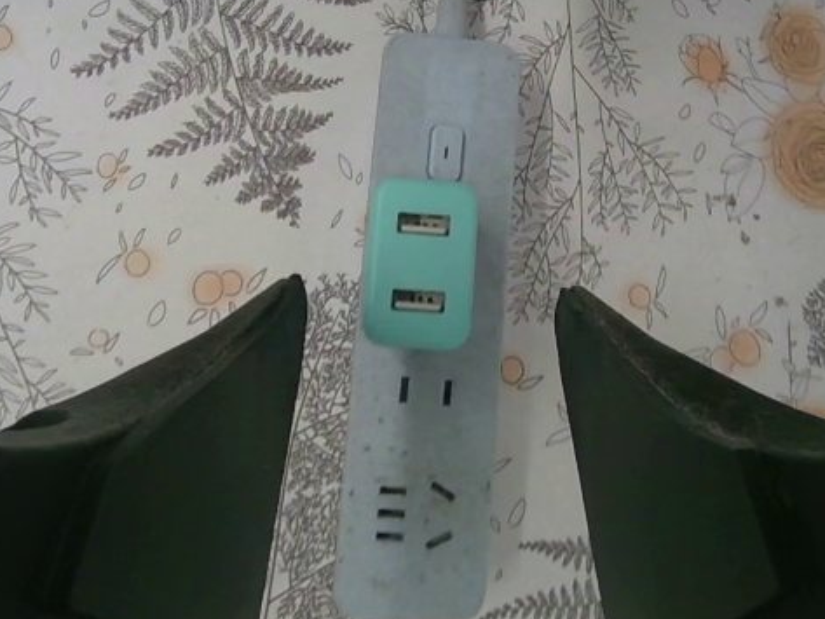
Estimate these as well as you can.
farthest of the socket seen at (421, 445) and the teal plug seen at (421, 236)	The socket.
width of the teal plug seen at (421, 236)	0.025 metres.
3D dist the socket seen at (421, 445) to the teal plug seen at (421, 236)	0.073 metres.
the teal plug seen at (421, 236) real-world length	0.039 metres.
